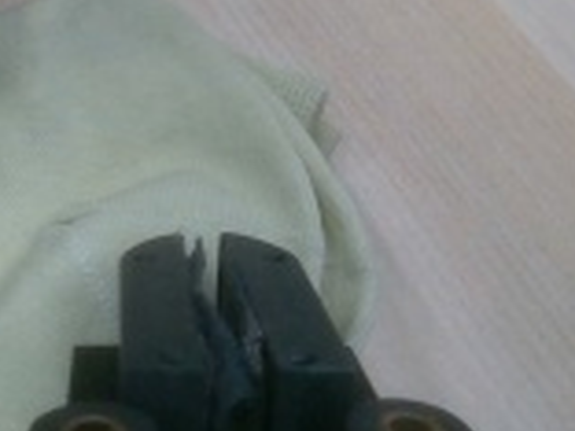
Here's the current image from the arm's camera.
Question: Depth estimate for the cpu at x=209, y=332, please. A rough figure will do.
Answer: I'd need a view that shows the cpu, and this one doesn't.

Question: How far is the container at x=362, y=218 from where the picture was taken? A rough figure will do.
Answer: I can't see the container here.

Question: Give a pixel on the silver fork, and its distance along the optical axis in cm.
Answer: I don't see the silver fork anywhere in the frame.

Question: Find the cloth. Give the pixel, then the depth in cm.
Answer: x=49, y=174, 13 centimetres

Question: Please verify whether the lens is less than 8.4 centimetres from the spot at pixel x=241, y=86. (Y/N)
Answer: N.

